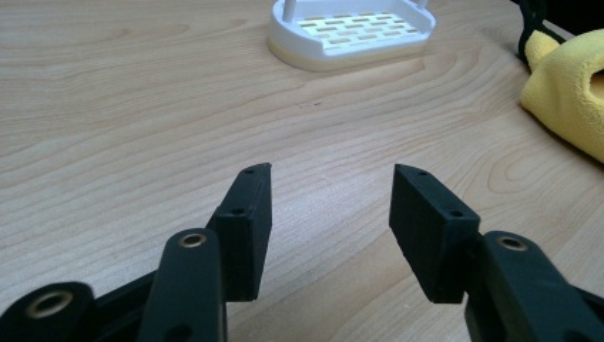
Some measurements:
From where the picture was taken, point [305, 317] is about 12.4 centimeters away.
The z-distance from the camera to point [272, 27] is 22.8 centimeters.
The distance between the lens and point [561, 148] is 24.1 centimeters.
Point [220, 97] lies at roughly 19.5 centimeters from the camera.
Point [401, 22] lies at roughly 30.2 centimeters from the camera.
